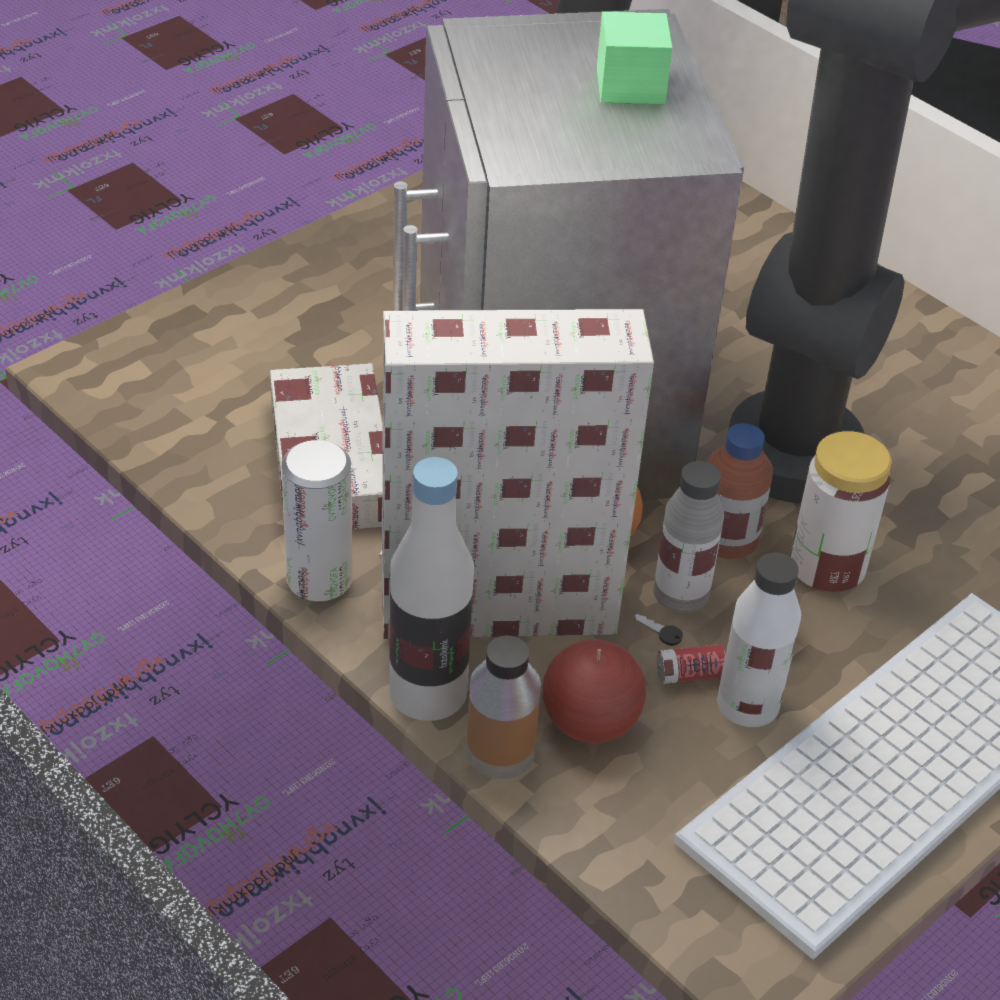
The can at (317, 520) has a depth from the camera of 1.4 metres.
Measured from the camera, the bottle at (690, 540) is 1.5 metres away.
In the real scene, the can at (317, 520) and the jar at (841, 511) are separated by 0.4 metres, point to point.
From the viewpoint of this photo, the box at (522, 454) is 1.4 metres away.
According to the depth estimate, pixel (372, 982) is 2.0 metres from the camera.
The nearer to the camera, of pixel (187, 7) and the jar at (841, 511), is the jar at (841, 511).
